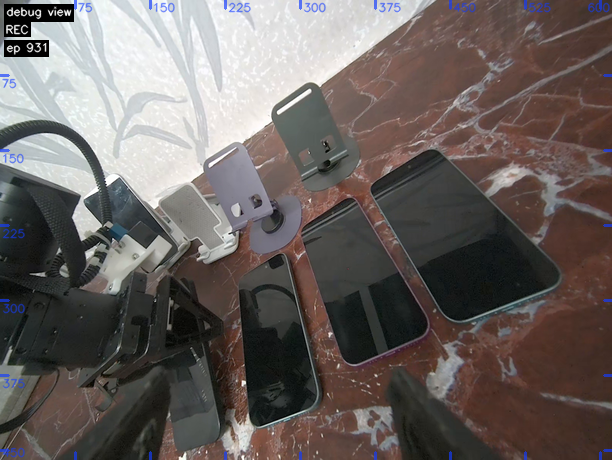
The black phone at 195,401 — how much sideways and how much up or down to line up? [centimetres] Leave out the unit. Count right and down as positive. (-7.7, 17.1)
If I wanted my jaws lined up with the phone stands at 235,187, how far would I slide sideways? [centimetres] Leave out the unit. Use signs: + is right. -4.1
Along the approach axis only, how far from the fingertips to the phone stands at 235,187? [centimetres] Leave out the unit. 22.1
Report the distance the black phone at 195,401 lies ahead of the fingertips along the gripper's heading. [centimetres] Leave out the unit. 9.9
